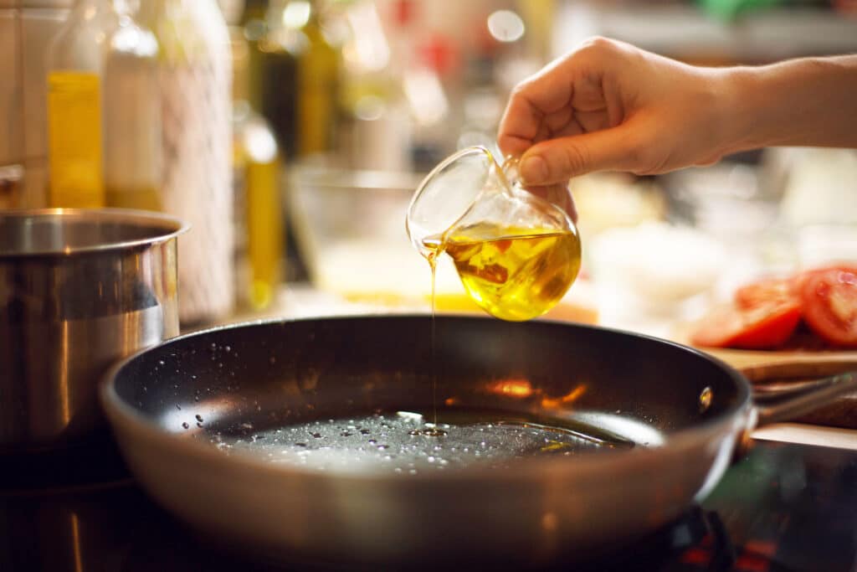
1. Tell me whether the surface at (562,428) is closer to the camera than the pan rim at pixel (469,472).
A) Yes B) No
B)
2. Check whether the distance from the camera to the surface at (466,352) exceeds 99 cm.
A) No B) Yes
A)
3. How far does the camera sit from the surface at (596,414)?
A) 209.9 cm B) 368.0 cm C) 68.3 cm D) 119.7 cm
C)
